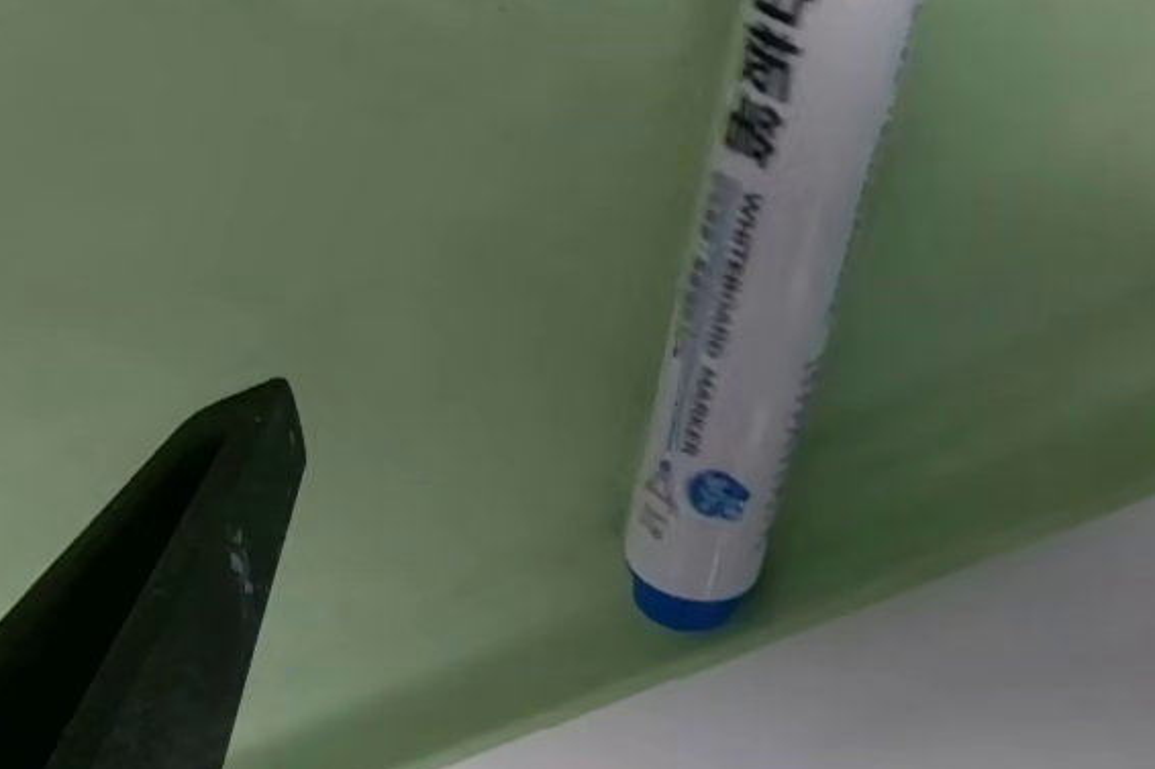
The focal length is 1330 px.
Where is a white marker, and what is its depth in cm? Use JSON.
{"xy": [682, 525], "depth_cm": 14.8}
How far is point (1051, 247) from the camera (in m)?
0.141
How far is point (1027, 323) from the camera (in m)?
0.147
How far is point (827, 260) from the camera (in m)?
0.129
